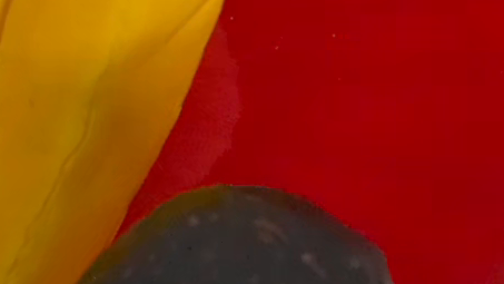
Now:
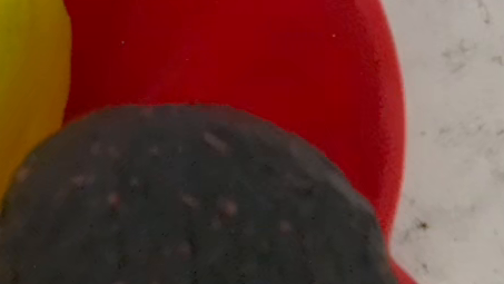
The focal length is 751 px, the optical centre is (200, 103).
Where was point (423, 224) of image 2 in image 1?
out of view
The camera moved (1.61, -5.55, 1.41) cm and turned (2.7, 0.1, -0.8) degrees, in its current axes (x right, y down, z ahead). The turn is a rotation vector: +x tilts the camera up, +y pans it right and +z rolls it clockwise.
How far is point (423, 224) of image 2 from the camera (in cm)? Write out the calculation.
Match in image 1: out of view, so can't triangulate
Depth by eye ≈ 16.5 cm
